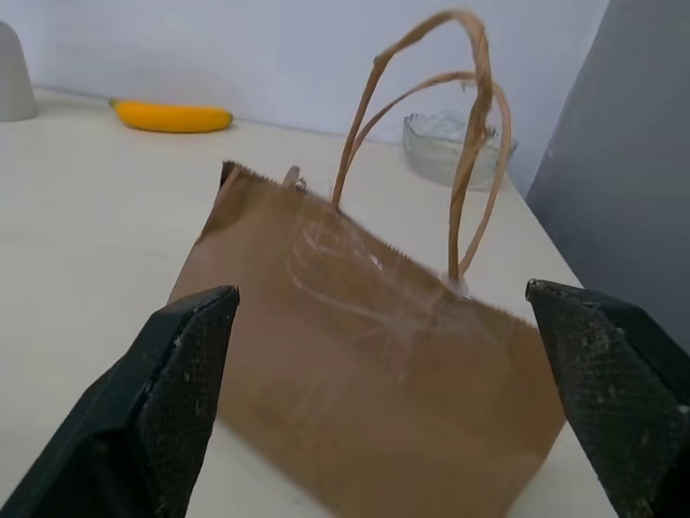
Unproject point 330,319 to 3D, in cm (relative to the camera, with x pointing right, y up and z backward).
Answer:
(-0.4, -2.9, -20.5)

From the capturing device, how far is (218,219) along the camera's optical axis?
23.2 cm

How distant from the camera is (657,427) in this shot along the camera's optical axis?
6.2cm

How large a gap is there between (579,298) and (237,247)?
178 millimetres

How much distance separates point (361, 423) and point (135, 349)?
0.145m

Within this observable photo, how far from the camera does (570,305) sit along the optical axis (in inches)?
3.33

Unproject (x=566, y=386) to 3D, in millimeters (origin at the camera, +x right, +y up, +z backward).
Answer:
(46, -26, -86)

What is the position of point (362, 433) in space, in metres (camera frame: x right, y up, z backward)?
(0.011, -0.079, -0.194)

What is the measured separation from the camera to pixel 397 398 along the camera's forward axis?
0.627ft

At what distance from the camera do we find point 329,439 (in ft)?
0.656

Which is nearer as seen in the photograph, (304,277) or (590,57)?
(304,277)

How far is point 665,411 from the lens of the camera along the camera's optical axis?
6.0 cm

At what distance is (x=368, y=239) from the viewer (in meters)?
0.199

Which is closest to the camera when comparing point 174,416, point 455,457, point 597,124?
point 174,416

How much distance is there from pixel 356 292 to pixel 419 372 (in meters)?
0.046

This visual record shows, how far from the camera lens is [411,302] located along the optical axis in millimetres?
191

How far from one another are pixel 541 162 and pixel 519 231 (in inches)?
10.52

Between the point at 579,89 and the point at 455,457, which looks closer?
the point at 455,457

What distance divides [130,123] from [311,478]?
0.568 metres

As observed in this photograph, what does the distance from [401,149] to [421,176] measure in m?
0.098

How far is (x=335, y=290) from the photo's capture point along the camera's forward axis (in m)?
0.204

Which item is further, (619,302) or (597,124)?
(597,124)

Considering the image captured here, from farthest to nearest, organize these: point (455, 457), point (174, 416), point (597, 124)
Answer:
point (597, 124) → point (455, 457) → point (174, 416)
